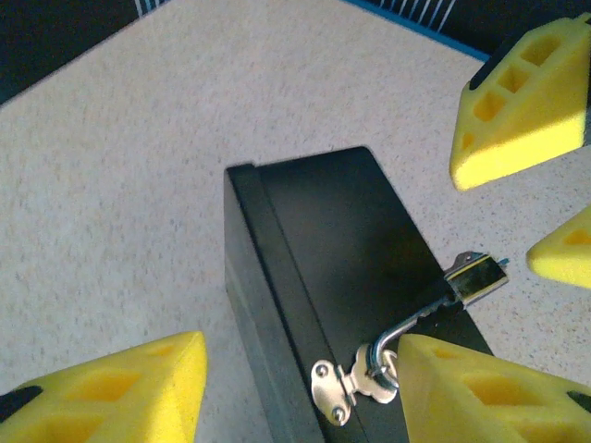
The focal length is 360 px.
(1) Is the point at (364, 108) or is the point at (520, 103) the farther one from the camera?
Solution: The point at (364, 108)
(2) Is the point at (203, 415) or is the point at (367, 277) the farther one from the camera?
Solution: The point at (203, 415)
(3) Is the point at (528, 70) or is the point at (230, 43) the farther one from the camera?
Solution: The point at (230, 43)
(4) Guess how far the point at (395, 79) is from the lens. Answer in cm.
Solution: 53cm
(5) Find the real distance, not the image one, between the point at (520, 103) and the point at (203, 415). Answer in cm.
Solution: 29cm
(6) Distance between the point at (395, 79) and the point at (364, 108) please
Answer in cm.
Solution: 9cm
